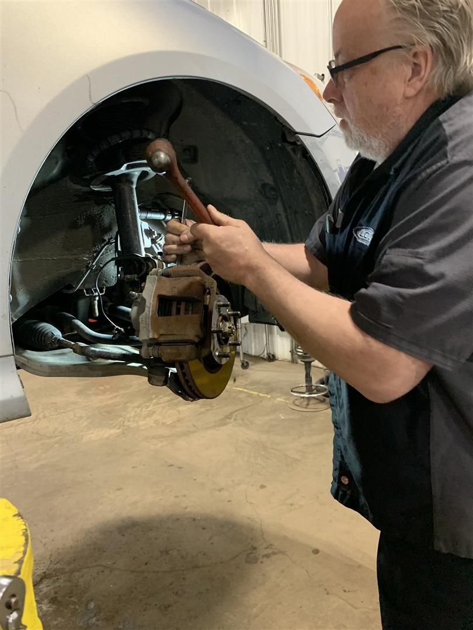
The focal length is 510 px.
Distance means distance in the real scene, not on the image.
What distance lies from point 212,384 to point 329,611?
61cm

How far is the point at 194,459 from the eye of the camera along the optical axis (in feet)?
6.44

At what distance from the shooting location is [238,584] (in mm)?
1272

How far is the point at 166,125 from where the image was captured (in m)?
1.18

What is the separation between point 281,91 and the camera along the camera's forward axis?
3.79ft

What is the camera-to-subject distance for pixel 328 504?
1.61 metres

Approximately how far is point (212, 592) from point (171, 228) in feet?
2.95

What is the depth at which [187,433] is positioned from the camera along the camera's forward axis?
7.31ft

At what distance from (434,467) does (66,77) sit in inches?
30.6

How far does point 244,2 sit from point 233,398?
8.15 ft

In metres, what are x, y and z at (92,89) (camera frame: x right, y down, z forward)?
(-0.22, -0.35, 0.79)

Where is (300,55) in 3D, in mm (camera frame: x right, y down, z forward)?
(382, -1551, 3037)

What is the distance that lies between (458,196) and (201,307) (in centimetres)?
47

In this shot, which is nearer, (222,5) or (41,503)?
(41,503)

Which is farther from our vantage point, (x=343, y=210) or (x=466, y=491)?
(x=343, y=210)

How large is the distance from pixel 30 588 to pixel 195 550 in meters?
0.94

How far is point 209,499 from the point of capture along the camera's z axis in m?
1.67

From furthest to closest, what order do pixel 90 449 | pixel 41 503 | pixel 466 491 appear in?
pixel 90 449, pixel 41 503, pixel 466 491

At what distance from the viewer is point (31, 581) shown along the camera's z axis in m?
0.54

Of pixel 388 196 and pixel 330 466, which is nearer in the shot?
pixel 388 196

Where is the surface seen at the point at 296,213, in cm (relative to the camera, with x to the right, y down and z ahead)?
(17, -28, 141)

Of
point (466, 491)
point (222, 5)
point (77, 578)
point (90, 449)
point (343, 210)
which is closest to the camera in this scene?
point (466, 491)

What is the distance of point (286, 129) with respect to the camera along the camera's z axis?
123cm
